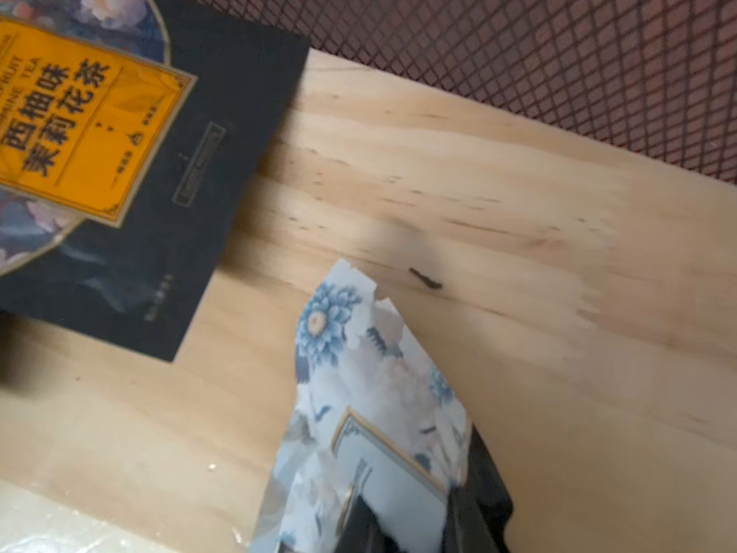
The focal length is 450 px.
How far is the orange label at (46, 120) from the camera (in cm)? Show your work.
True size ≈ 3.8 cm
Opposite edges: (22, 193), (74, 38)
Size in the image = √((74 − 22)² + (193 − 38)²) = 163 px
Distance from the camera = focal length × true size ÷ size in the image = 450 × 3.8 ÷ 163 = 10.5 cm
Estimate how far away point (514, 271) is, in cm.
10.6
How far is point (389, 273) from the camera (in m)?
0.107
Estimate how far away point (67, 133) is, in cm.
10.2
